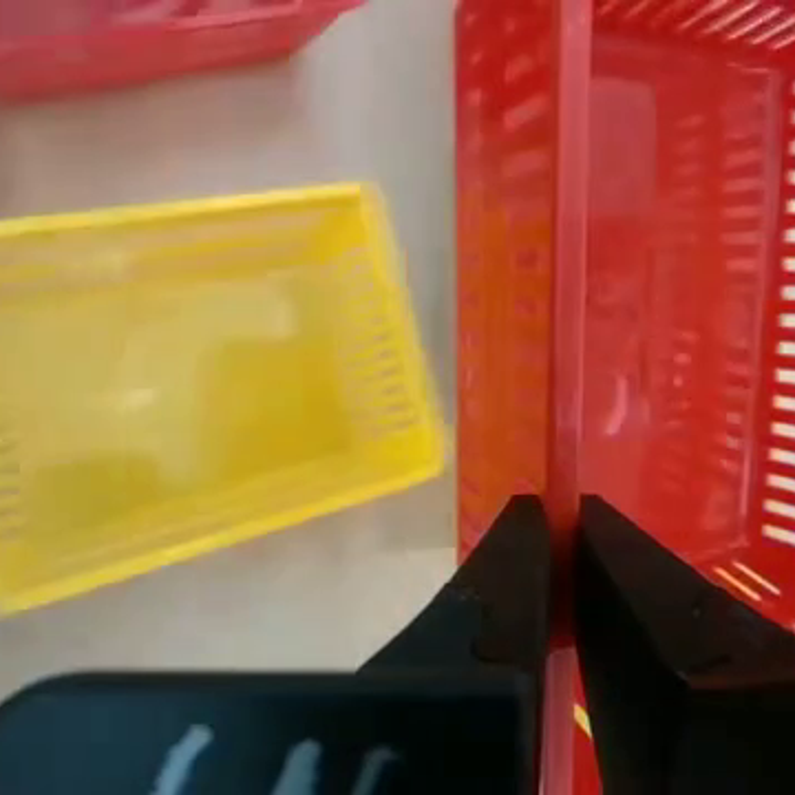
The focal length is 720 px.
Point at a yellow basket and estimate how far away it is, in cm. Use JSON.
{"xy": [162, 361], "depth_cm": 27.5}
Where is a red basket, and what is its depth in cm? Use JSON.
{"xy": [45, 47], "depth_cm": 22.2}
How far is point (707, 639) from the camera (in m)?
0.063
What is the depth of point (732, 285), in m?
0.196
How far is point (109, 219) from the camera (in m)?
0.222
